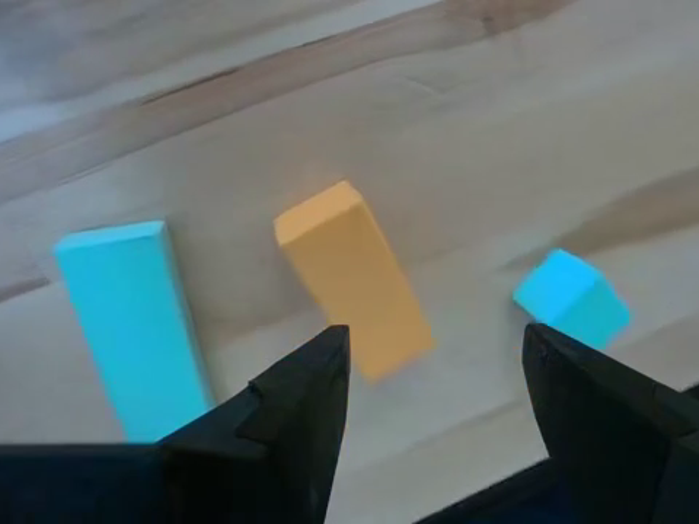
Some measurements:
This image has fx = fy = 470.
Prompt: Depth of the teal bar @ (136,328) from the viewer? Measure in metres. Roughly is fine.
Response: ~0.16 m

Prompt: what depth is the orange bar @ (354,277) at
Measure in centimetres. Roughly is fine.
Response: ~15 cm

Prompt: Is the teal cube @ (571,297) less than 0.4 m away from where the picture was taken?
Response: yes

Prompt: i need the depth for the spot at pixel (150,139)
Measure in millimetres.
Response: ~153 mm

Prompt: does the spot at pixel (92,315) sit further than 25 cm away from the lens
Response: no

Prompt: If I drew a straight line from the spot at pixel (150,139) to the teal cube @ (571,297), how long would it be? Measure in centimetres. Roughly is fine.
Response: ~16 cm

